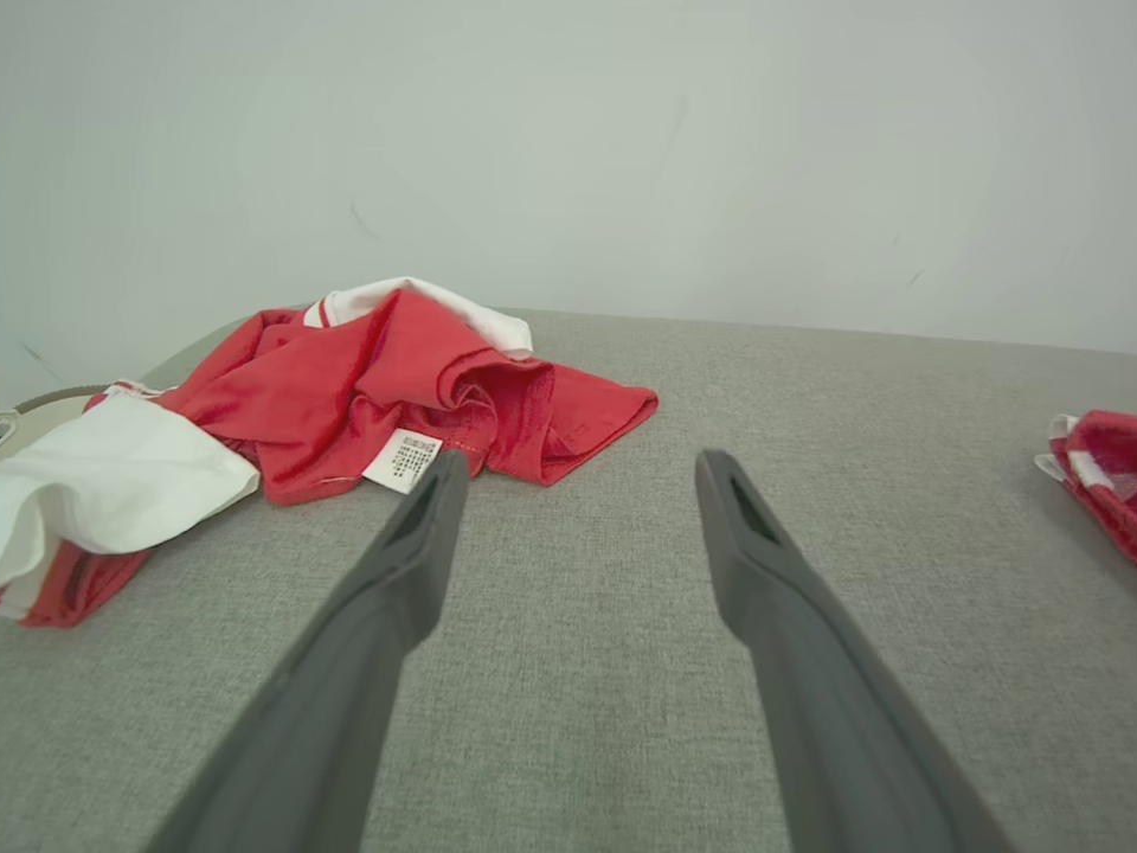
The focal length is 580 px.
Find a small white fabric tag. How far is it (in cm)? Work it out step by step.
Position in the image: (409, 454)
Opposite edges: (384, 484), (421, 434)
Apparent size = sqrt((421 - 384)**2 + (484 - 434)**2) = 62 px
Physical size ~ 2.6 cm
Depth = focal length * physical size / apparent size = 580 * 2.6 / 62 = 24.3 cm
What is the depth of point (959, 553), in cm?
22.2
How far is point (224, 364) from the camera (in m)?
0.275
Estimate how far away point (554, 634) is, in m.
0.192
